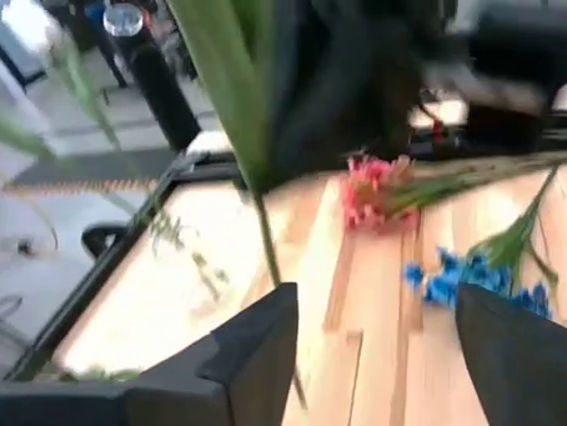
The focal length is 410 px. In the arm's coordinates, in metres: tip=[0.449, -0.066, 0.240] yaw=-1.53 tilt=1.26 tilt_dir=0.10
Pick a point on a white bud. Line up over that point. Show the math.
White bud: pixel (29, 20)
Spot straight below the gripper: below the picture
Offset right in the picture ≈ -0.270 m
Offset up in the picture ≈ 0.305 m
Picture right, in the arm's axes = (cos(yaw), sin(yaw)) = (cos(-1.53), sin(-1.53)) = (0.041, -0.999)
Picture up, in the arm's axes = (-sin(yaw), cos(yaw)) = (0.999, 0.041)
Move = offset right × picture right + offset up × picture up = -0.270 × (0.041, -0.999) + 0.305 × (0.999, 0.041) = (0.294, 0.282) m
Target = tip + move = (0.449, -0.066) + (0.294, 0.282) = (0.743, 0.216) m
Distance to move = √(0.294² + 0.282²) = 0.407 m
Lined up to begin with (within 0.02 m)? 0.407 ≥ 0.02, so no
